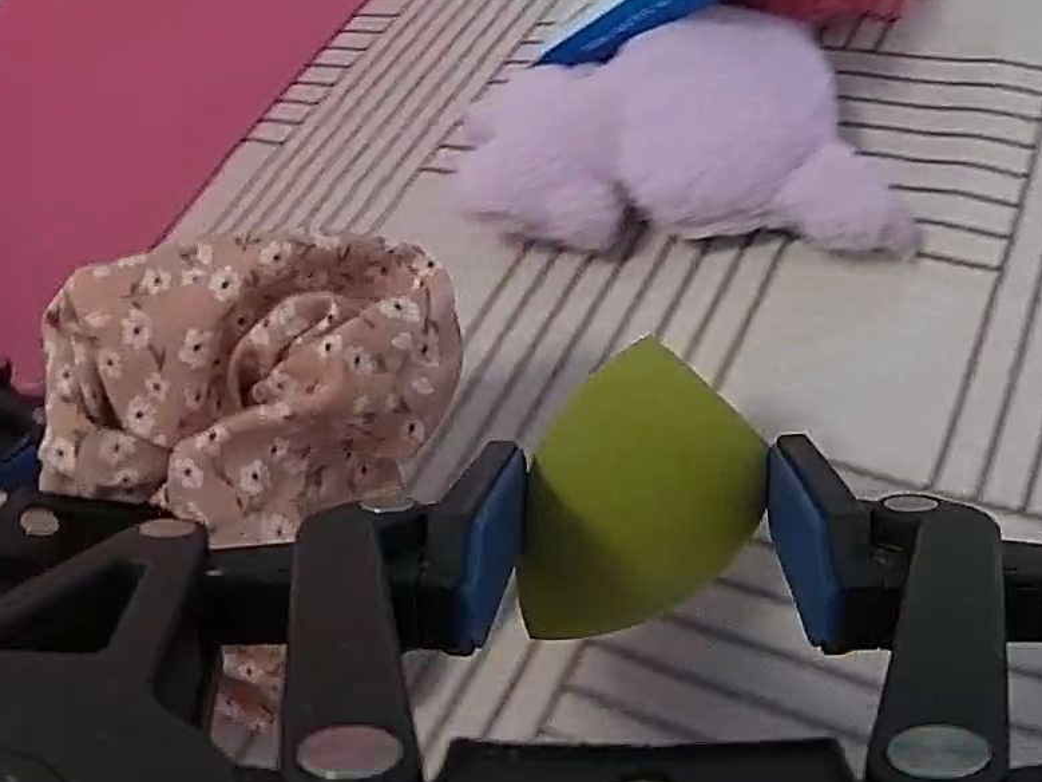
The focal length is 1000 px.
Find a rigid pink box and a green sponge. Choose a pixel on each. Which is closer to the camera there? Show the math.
Rigid pink box: at (18, 113), depth ≈ 27.0 cm
Green sponge: at (649, 474), depth ≈ 14.0 cm
Compare the depths: 14.0 < 27.0
Answer: green sponge
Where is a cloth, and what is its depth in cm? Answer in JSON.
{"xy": [240, 384], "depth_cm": 16.1}
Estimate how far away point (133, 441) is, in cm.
15.4
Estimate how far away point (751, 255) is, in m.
0.25
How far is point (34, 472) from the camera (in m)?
0.16
